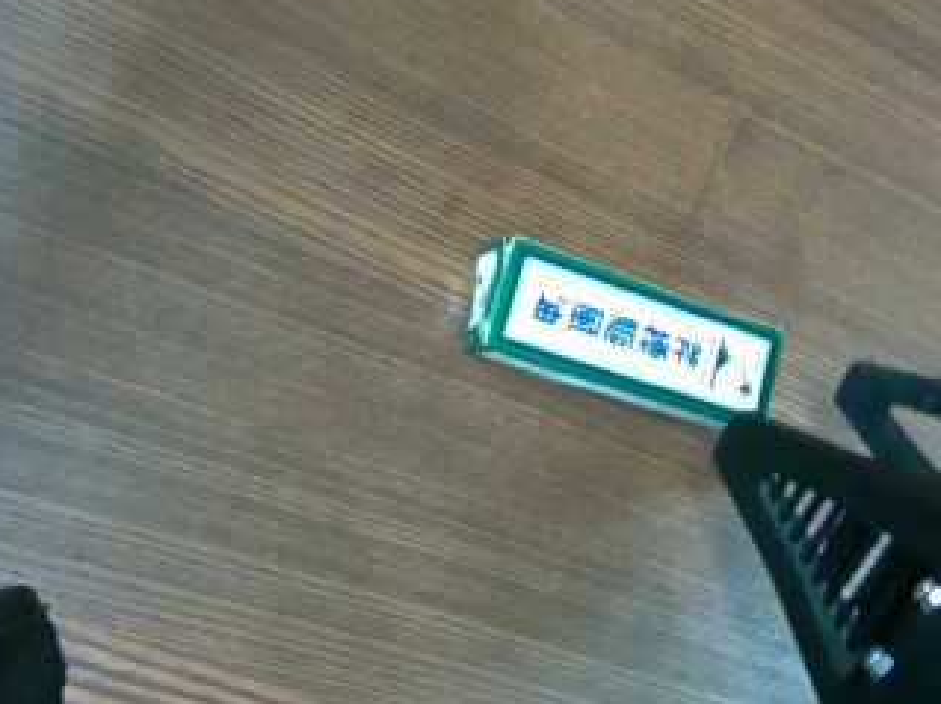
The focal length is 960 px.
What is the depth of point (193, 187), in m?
0.27
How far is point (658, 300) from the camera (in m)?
0.28
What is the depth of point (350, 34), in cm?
28.1
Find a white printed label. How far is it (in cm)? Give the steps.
Pixel: (581, 320)
Endpoints: (626, 378), (653, 299)
Size in the image = sqrt((653 - 626)^2 + (378 - 299)^2) = 83 px
Real size: about 2.4 cm
Distance from the camera = focal length * real size / size in the image = 960 * 2.4 / 83 = 27.8 cm
